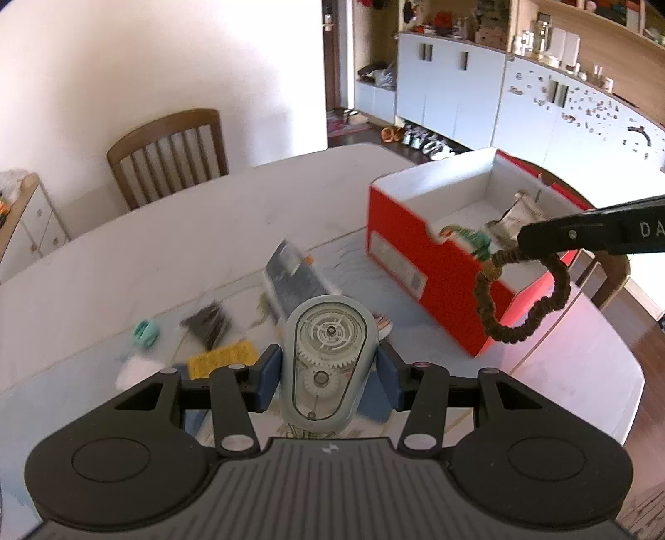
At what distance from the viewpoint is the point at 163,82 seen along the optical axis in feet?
2.815

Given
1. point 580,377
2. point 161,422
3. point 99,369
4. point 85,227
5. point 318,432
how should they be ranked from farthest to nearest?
point 85,227
point 99,369
point 580,377
point 318,432
point 161,422

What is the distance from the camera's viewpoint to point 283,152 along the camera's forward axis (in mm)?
1348

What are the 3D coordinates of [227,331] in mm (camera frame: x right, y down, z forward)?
(-117, 63, 344)

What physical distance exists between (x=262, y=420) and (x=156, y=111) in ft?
3.789

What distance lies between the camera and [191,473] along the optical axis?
0.155 ft

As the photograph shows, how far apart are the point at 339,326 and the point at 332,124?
296.8 cm

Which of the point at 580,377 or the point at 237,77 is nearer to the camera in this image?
the point at 580,377

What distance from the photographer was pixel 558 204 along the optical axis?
37.5 centimetres

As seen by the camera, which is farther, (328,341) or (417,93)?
(417,93)

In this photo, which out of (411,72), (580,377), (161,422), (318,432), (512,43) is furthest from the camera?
(411,72)

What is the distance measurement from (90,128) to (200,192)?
0.768 m

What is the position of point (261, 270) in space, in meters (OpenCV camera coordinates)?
(-0.091, -0.009, 0.411)

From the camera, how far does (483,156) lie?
0.436 m

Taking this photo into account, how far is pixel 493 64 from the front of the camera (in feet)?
4.719

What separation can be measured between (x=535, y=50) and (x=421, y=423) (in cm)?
227.7

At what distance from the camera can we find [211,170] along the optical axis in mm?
1140

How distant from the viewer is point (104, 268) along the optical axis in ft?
1.389

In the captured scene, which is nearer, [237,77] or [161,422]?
[161,422]

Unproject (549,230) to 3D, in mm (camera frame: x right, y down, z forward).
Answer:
(118, -25, 135)

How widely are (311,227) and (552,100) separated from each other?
5.936ft

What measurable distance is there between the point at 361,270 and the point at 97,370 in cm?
37.4

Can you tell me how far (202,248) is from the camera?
1.456 ft
